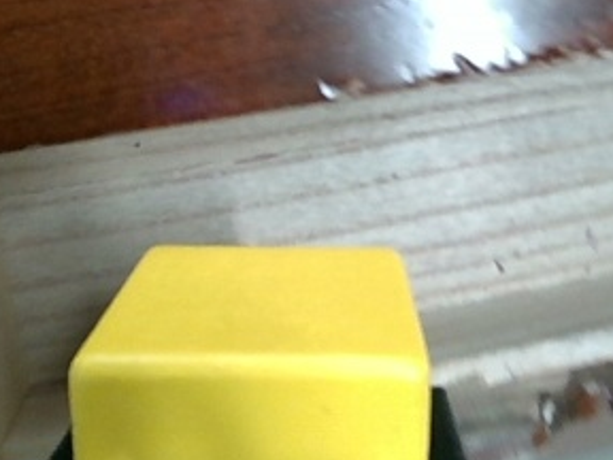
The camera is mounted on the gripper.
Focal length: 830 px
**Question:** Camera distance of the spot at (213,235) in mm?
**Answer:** 247 millimeters

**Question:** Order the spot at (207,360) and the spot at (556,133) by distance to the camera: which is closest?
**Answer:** the spot at (207,360)

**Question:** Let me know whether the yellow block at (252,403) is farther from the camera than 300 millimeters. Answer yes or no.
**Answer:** no

